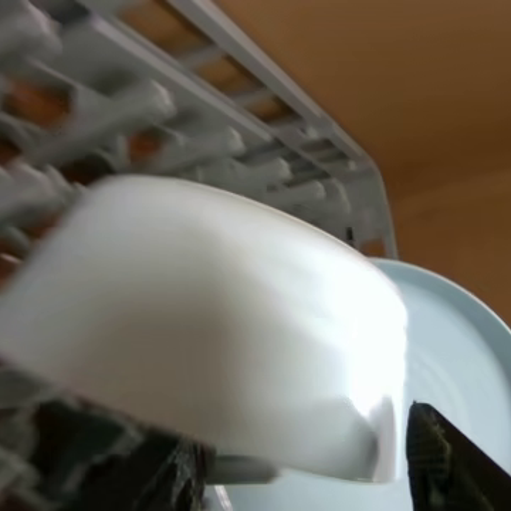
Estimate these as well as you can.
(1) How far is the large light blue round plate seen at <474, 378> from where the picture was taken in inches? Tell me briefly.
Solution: About 9.5 inches from the camera.
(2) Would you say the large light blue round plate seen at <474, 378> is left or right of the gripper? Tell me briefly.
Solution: From what I can see, right.
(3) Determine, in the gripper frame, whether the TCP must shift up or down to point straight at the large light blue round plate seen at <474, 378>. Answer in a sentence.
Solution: It's down in the gripper's frame.
